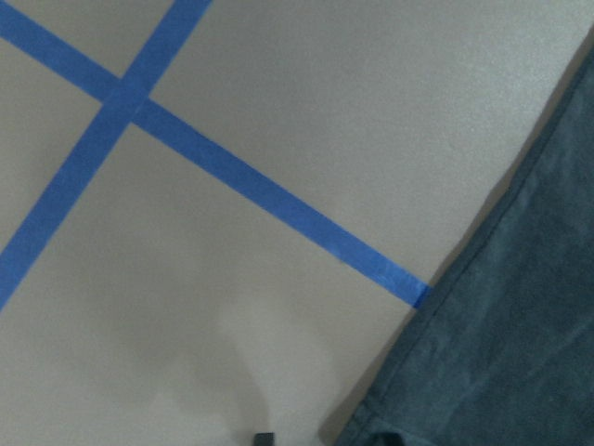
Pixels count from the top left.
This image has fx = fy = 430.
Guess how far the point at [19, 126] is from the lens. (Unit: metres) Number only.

0.145

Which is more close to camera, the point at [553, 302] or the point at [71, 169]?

point at [71, 169]

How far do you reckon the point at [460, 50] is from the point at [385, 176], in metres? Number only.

0.056

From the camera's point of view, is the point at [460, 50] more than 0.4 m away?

No.

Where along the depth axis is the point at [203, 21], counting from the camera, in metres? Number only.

0.151

